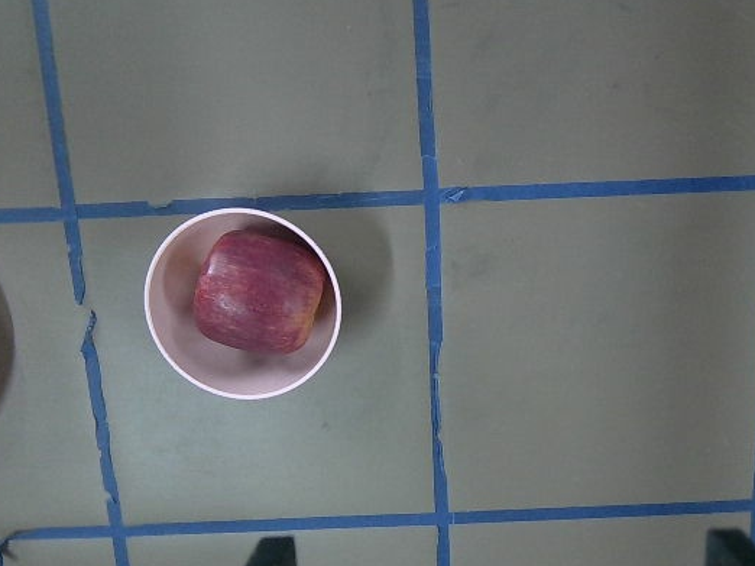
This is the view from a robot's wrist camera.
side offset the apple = Left 124 mm.
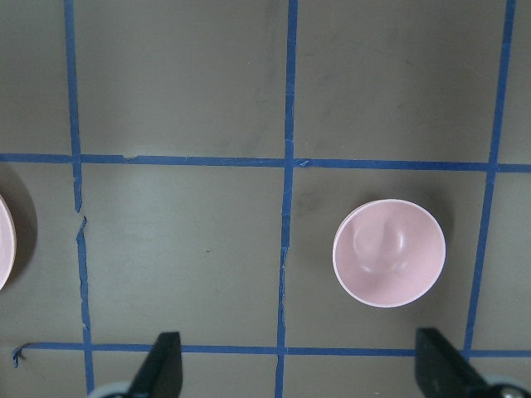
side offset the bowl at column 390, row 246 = Right 132 mm.
